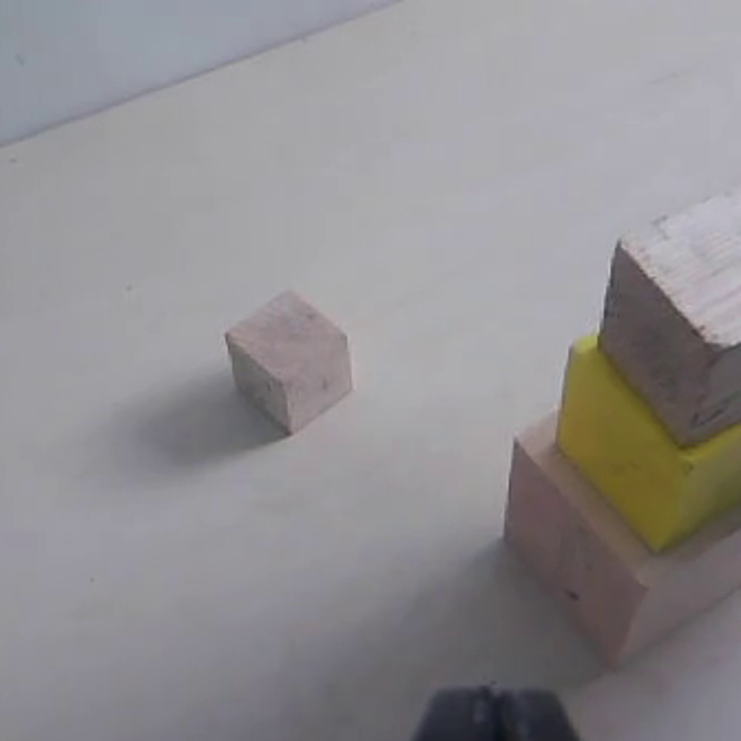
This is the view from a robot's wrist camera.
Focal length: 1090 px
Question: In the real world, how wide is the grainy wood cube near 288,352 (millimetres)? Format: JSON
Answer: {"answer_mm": 52}

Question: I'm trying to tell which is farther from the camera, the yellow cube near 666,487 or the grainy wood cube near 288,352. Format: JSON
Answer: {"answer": "grainy wood cube"}

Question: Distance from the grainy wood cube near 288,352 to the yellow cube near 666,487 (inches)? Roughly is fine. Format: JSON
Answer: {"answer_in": 8}

